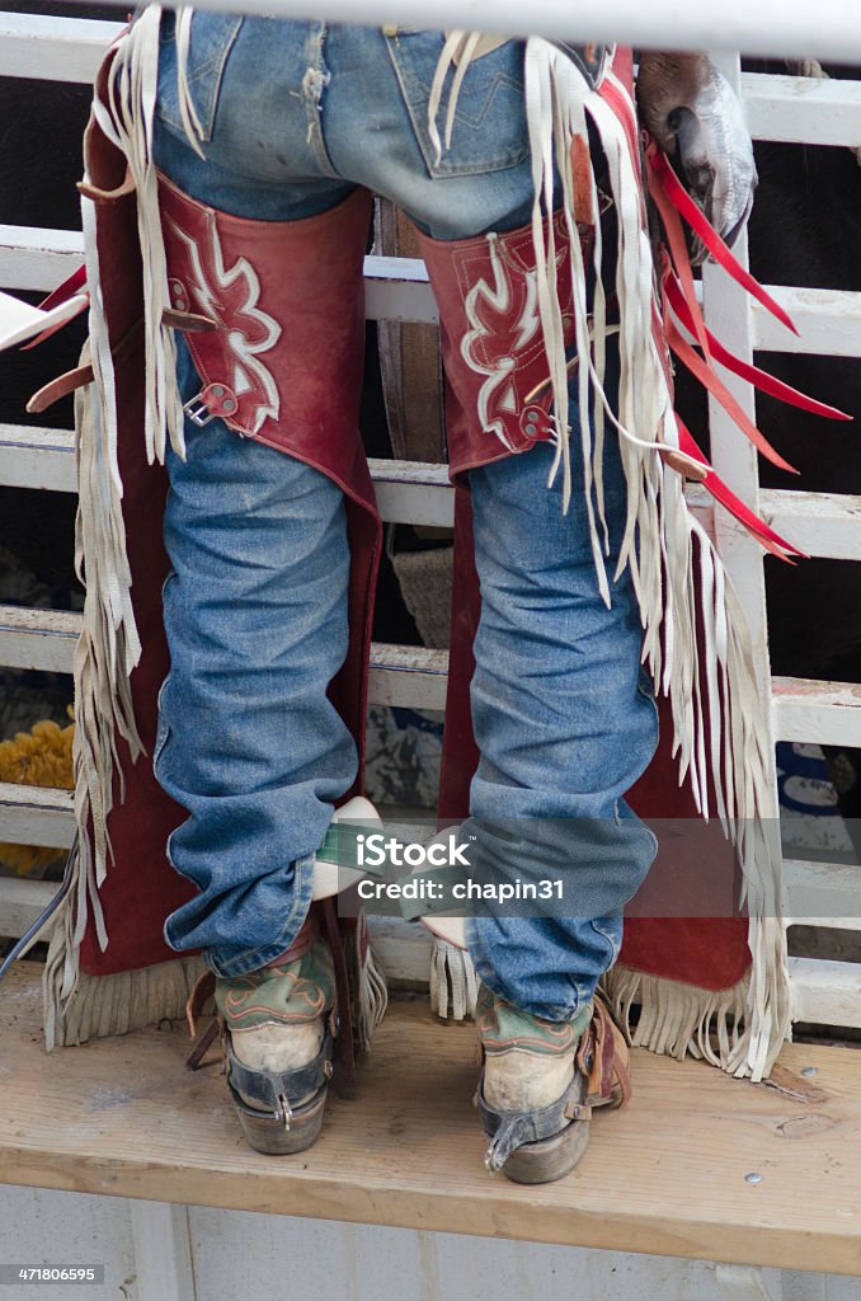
Tell me how long the cowboy boot at <287, 1013> is, end to end. Measure in meters. Number only.
0.32
How long is the white leather appliqué design at <235, 318> please, in meters? Number only.
0.17
Along the viewing direction, how far away is the white leather appliqué design at <235, 318>, in meters? Number only.
1.74
